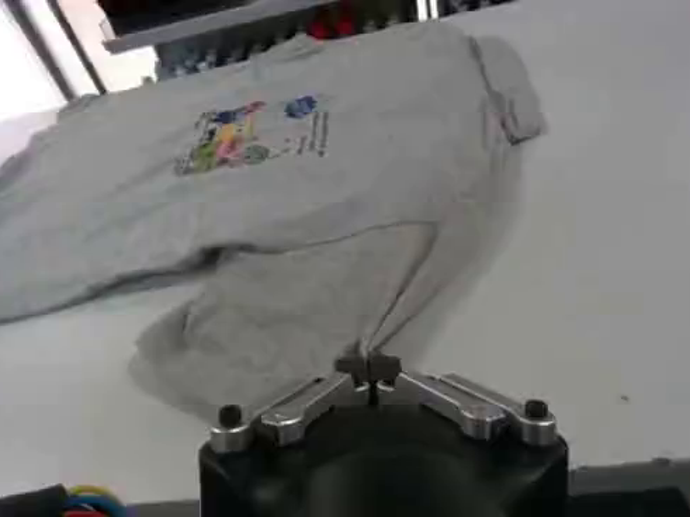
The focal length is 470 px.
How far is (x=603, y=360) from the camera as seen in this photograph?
0.205m

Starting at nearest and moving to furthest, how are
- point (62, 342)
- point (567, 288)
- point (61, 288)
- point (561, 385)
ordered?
1. point (561, 385)
2. point (567, 288)
3. point (62, 342)
4. point (61, 288)

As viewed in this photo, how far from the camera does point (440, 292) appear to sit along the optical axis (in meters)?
0.261

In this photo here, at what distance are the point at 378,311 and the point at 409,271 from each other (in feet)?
0.111

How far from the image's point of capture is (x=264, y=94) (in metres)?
0.538

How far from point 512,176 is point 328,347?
177 millimetres

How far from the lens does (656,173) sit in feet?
0.939

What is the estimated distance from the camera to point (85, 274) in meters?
0.349

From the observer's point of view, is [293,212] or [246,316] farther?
[293,212]

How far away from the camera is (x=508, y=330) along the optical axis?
0.753ft

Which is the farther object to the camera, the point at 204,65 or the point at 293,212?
the point at 204,65

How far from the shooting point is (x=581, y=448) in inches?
7.09

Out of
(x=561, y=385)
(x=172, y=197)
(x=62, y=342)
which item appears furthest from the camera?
(x=172, y=197)

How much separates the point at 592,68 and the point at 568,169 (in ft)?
0.525

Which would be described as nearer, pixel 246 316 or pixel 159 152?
pixel 246 316

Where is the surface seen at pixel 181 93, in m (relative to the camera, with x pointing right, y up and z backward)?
(-0.211, 0.214, -0.611)

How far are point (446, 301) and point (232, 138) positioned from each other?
306 millimetres

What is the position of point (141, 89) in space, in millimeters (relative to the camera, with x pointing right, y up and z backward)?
(-291, 241, -673)

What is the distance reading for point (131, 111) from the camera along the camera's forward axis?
0.607 meters

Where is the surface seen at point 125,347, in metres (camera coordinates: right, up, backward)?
(-0.134, -0.055, -0.286)

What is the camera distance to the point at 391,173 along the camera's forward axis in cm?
35.6

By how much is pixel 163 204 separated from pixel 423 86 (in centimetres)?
26.7

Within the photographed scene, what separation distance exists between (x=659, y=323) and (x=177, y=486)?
0.235 meters
